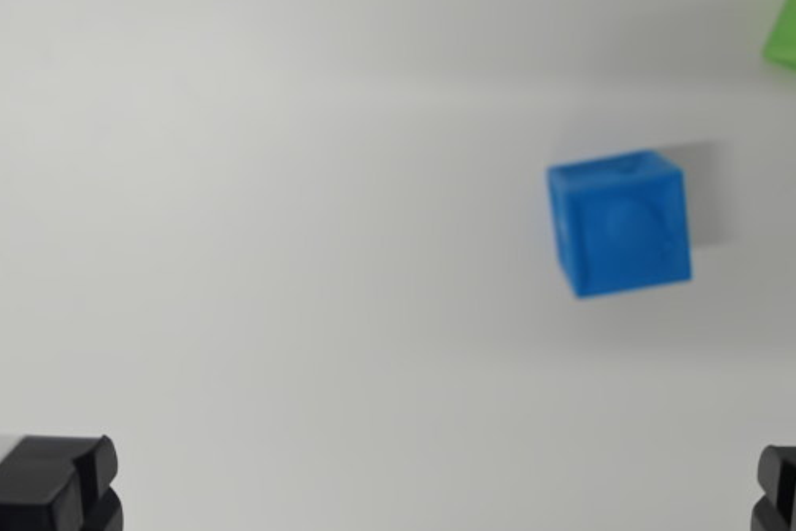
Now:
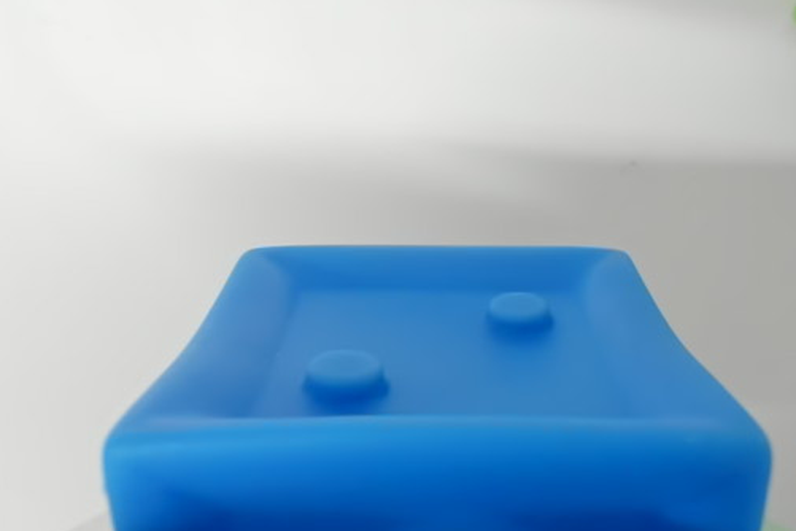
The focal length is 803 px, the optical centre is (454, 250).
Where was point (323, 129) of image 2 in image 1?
[565, 136]
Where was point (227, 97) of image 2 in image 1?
[523, 129]
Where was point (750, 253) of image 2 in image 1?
[760, 161]
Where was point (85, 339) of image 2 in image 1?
[465, 248]
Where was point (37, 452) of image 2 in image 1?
[444, 306]
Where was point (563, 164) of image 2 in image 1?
[672, 134]
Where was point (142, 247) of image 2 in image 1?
[488, 201]
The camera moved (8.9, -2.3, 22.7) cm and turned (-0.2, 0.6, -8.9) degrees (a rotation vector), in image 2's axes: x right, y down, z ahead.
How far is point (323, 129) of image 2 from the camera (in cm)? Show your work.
Match in image 1: (565, 136)
Lens distortion: small
Without the rotation = (565, 136) rotated by (0.2, -0.6, 8.9) degrees = (573, 151)
Disparity in x = 573 − 323 = 250 px
Pixels from centre = 573 − 454 = 119 px
Depth = (focal length × move right − pixels from centre × move ahead) ÷ disparity = (803 × 8.9 − 119 × 22.7) ÷ 250 = (7146.7 − 2701.3) ÷ 250 = 4445.4 ÷ 250 = 17.8 cm
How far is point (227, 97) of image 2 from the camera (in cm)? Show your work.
Match in image 1: (523, 129)
Lens distortion: small
Without the rotation = (523, 129) rotated by (0.2, -0.6, 8.9) degrees = (533, 138)
Disparity in x = 533 − 227 = 306 px
Pixels from centre = 533 − 454 = 79 px
Depth = (focal length × move right − pixels from centre × move ahead) ÷ disparity = (803 × 8.9 − 79 × 22.7) ÷ 306 = (7146.7 − 1793.3) ÷ 306 = 5353.4 ÷ 306 = 17.5 cm
